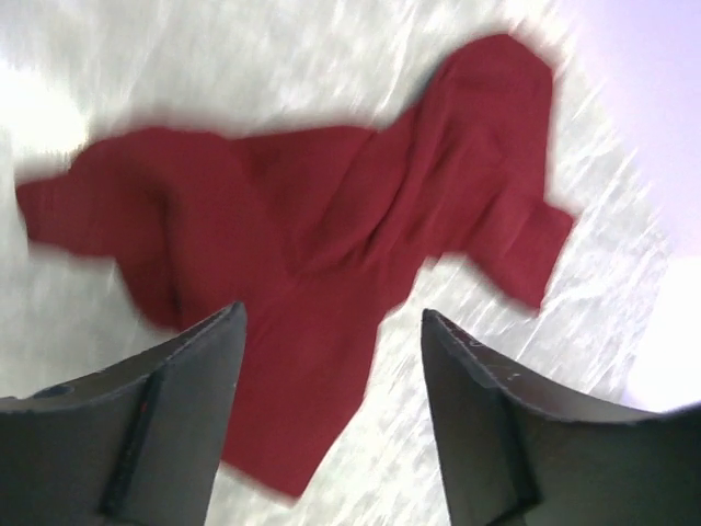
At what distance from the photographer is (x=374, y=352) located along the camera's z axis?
38.2 cm

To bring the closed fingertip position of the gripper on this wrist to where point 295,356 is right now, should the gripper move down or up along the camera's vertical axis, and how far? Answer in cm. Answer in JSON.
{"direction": "down", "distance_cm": 5.4}

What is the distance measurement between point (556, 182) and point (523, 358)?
231 millimetres

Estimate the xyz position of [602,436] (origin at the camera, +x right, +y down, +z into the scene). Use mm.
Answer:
(26, 18, 44)

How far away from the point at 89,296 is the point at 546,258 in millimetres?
487

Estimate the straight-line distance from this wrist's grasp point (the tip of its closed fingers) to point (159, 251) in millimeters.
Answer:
140

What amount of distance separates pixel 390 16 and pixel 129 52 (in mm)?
207

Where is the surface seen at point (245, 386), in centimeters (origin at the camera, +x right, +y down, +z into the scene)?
(-7.6, 8.9, 31.7)

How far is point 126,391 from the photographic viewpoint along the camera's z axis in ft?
0.246

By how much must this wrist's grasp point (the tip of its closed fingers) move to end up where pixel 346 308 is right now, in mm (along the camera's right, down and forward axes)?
(4, 18, 210)

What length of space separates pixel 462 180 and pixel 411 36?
13.0 cm

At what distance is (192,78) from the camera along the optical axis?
266 mm

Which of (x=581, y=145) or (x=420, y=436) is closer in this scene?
(x=420, y=436)

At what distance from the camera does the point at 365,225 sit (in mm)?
325

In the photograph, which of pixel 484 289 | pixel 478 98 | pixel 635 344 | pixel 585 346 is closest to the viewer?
pixel 478 98

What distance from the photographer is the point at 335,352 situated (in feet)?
1.184

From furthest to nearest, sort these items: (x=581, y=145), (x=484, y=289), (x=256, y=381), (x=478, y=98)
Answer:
(x=581, y=145), (x=484, y=289), (x=478, y=98), (x=256, y=381)

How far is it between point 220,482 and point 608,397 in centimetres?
71.6

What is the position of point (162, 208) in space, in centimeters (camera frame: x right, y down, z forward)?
(-10.1, -3.1, 23.2)

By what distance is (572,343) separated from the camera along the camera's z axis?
63.9 cm

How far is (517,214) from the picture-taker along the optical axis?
0.433 m

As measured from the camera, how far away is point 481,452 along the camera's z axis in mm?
84

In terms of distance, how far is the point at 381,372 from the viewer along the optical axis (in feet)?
1.338

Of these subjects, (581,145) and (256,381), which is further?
(581,145)

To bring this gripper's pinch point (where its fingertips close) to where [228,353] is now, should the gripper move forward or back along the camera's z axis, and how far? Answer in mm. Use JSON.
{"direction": "back", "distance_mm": 19}

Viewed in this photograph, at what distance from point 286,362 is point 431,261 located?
173mm
